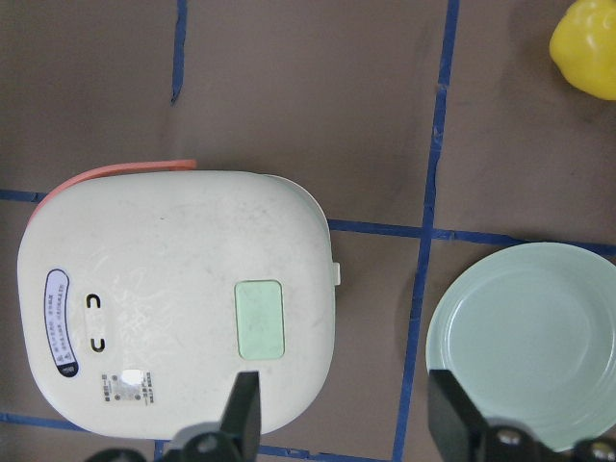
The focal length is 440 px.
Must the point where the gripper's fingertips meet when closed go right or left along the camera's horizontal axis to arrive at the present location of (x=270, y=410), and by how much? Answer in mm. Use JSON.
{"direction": "left", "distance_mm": 23}

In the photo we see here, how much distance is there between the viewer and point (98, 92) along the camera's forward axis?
42.2cm

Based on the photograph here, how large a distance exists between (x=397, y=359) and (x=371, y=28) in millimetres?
312

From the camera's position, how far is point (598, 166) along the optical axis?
401 mm

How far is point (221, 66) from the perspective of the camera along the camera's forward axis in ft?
1.349

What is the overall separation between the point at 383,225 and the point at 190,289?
224mm

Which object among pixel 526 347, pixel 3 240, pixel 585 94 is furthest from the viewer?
pixel 3 240

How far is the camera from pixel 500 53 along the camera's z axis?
0.394 m

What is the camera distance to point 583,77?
1.191ft

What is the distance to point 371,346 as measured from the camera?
0.437m

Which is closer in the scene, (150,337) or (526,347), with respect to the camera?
(150,337)

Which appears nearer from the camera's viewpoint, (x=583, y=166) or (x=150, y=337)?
(x=150, y=337)

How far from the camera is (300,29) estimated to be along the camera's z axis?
40.3 cm

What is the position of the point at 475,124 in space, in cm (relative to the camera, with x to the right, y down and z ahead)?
(14.7, -9.4, 40.3)

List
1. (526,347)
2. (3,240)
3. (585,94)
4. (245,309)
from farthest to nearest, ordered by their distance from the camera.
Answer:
(3,240) → (526,347) → (585,94) → (245,309)

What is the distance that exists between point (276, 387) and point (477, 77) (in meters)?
0.316

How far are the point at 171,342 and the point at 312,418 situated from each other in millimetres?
252

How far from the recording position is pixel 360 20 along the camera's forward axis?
1.306 feet

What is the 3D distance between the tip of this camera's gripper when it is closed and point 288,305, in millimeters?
92

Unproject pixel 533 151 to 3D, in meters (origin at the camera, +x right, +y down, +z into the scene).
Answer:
(0.199, -0.069, 0.403)

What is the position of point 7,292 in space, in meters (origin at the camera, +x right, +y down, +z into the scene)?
(-0.314, 0.066, 0.453)

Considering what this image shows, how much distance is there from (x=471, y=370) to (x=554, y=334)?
3.33 inches

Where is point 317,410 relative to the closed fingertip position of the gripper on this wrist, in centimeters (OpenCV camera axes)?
(-0.7, 12.4, 29.0)

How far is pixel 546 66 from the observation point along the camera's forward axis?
39.2 cm

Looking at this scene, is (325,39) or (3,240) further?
(3,240)

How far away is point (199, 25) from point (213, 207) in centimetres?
24.6

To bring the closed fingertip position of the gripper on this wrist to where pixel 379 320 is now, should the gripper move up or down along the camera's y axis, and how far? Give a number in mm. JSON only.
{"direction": "down", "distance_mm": 31}
